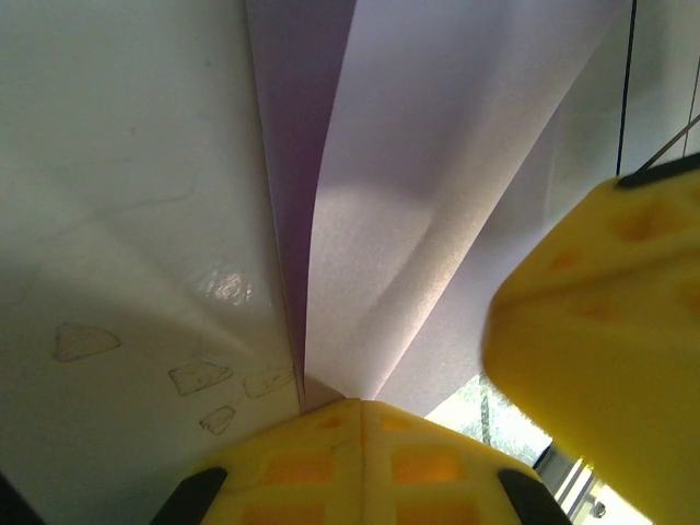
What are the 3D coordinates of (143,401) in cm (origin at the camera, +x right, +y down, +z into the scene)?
(-2.9, 2.0, 6.1)

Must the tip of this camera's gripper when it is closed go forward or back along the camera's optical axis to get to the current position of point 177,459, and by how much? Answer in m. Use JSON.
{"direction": "back", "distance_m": 0.026}

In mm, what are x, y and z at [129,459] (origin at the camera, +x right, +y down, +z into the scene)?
(-32, 28, 62)

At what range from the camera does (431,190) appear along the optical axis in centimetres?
9.2

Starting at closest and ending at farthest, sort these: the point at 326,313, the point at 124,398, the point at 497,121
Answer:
the point at 124,398 < the point at 326,313 < the point at 497,121

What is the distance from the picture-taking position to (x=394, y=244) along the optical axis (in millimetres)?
88

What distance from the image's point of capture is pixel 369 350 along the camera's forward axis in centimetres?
9.2

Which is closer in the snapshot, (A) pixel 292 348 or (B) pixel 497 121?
(A) pixel 292 348

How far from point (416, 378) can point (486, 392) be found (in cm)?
4.1

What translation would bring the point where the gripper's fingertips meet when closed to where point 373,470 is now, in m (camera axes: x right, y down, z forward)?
(0.002, -0.004, -0.030)

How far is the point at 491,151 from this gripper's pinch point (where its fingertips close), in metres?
0.07

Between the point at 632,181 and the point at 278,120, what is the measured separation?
64 millimetres

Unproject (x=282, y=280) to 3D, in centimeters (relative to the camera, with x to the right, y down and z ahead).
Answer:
(-1.1, 0.3, 7.3)

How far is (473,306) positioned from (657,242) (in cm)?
5.7

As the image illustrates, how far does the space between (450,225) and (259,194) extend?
1.99 inches

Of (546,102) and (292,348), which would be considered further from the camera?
(546,102)

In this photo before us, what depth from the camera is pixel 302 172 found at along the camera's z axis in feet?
0.23

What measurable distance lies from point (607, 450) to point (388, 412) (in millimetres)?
37

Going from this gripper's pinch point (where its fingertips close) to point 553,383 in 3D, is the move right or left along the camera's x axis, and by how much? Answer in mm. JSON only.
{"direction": "right", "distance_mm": 28}

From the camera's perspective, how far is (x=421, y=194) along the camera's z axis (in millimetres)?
90

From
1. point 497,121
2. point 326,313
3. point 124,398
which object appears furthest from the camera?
point 497,121

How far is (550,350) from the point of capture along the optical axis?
2.37 inches

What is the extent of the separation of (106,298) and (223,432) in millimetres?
31

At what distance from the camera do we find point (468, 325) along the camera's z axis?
119 millimetres

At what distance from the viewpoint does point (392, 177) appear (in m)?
0.08

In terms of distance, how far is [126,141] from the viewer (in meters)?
0.05

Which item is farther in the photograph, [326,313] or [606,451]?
[326,313]
